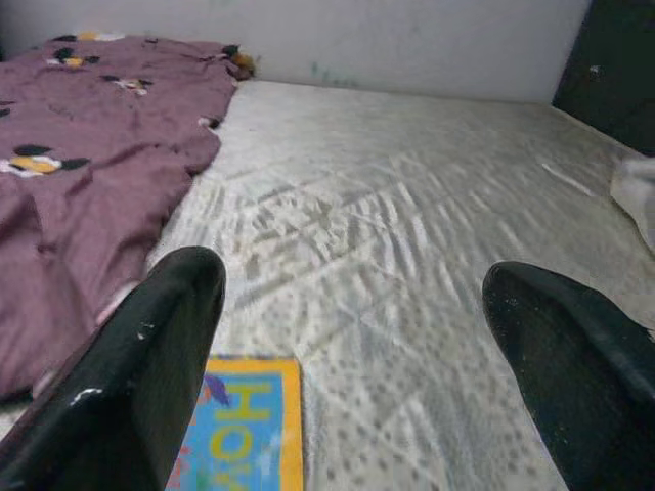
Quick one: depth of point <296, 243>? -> The range from the camera to point <296, 243> is 58.0 cm.
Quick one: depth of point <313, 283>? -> The range from the camera to point <313, 283> is 50.9 cm.
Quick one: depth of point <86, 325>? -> The range from the camera to point <86, 325> is 38.8 cm.
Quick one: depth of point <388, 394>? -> The range from the camera to point <388, 394> is 38.4 cm.
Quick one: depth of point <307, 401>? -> The range from the camera to point <307, 401> is 37.1 cm.
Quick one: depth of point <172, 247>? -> The range from the camera to point <172, 247> is 54.5 cm.
